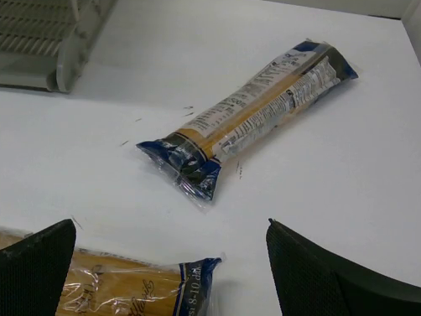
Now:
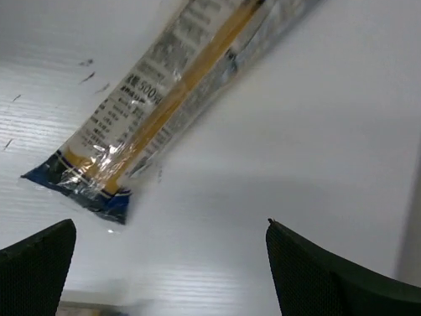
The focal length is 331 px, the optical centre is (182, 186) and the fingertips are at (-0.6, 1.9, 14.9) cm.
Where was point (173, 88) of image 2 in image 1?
[253, 101]
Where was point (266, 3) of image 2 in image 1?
[307, 74]
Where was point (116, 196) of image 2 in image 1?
[210, 161]
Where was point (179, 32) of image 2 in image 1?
[254, 82]
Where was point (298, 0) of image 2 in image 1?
[328, 78]
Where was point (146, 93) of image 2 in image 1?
[234, 102]
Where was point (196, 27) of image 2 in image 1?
[265, 79]
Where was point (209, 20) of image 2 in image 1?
[272, 77]
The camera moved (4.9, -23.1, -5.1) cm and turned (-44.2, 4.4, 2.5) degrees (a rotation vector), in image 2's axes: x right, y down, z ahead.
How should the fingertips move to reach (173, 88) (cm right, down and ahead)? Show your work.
In image 1: (253, 101)
Lens distortion: small
Without the rotation = (253, 101) rotated by (44.2, -4.4, -2.5) degrees = (258, -355)
Disparity in y = -355 − 88 = -443 px
Pixels from centre = -355 − 186 = -541 px
Depth = (focal length × move down − pixels from centre × move ahead) / disparity = (331 × (-23.1) − (-541) × (-5.1)) / (-443) = (-7646.1 − 2759.1) / (-443) = -10405.2 / (-443) = 23.5 cm
Right of the camera = (x − centre x) × depth / focal length = (173 − 182) × 23.5 / 331 = -0.6 cm
Down from the camera = (y − centre y) × depth / focal length = (88 − 186) × 23.5 / 331 = -7.0 cm
Offset = (right, down, depth) − fingertips = (-0.6, -7.0, 23.5) − (-0.6, 1.9, 14.9) = (0.0, -8.9, 8.6) cm
Would closing now pinch that exact spot? no
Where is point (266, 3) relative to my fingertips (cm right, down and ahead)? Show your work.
In image 1: (307, 74)
Lens distortion: small
Without the rotation = (307, 74) rotated by (44.2, -4.4, -2.5) degrees = (373, -453)
Disparity in y = -453 − 3 = -456 px
Pixels from centre = -453 − 186 = -639 px
Depth = (focal length × move down − pixels from centre × move ahead) / disparity = (331 × (-23.1) − (-639) × (-5.1)) / (-456) = (-7646.1 − 3258.9) / (-456) = -10905 / (-456) = 23.9 cm
Right of the camera ≈ 6.1 cm
Down from the camera ≈ -13.4 cm
Offset = (right, down, depth) − fingertips = (6.1, -13.4, 23.9) − (-0.6, 1.9, 14.9) = (6.7, -15.3, 9.0) cm
Would closing now pinch that exact spot? no
